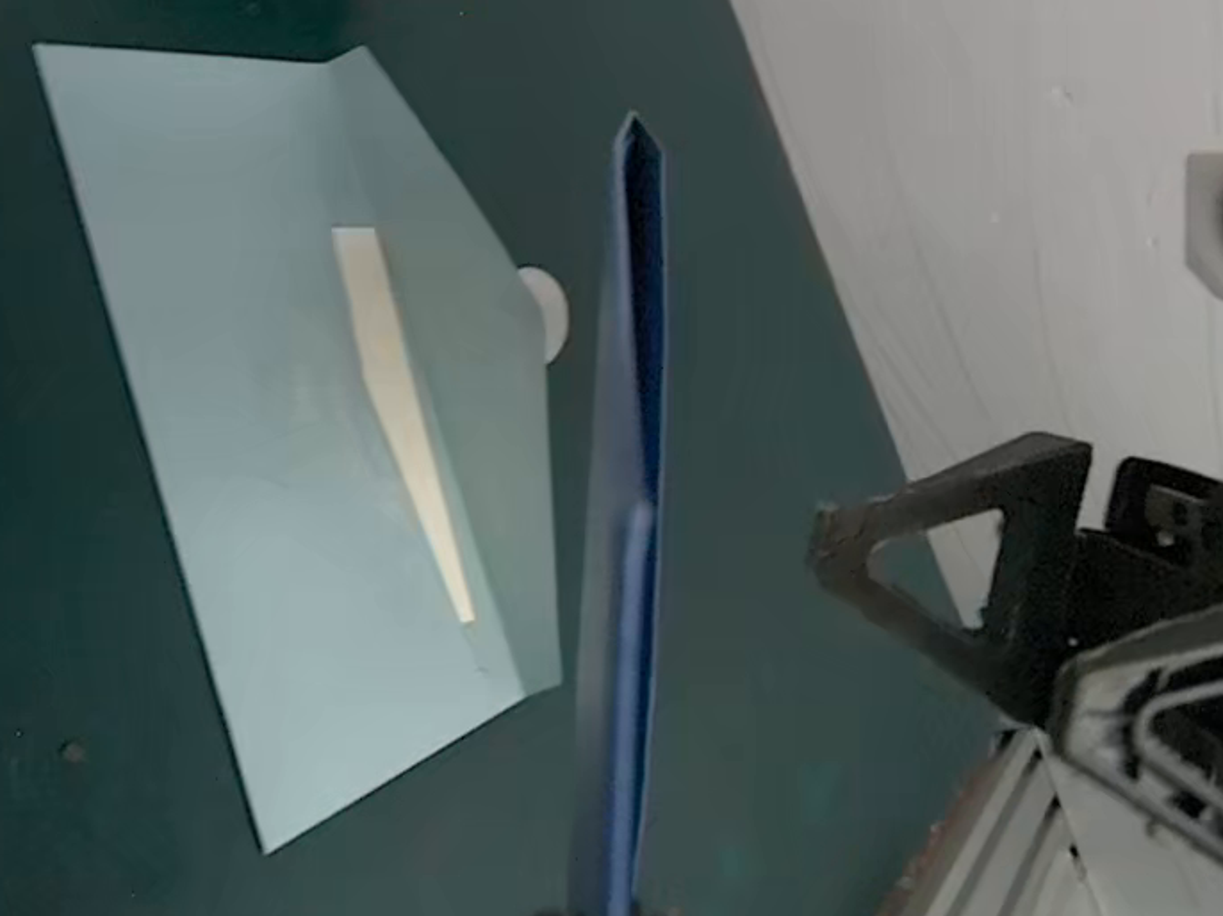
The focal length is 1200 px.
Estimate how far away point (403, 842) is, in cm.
43.0
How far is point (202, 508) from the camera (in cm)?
39.6
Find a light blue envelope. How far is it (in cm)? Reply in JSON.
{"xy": [232, 159], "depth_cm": 44.0}
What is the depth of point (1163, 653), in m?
0.21
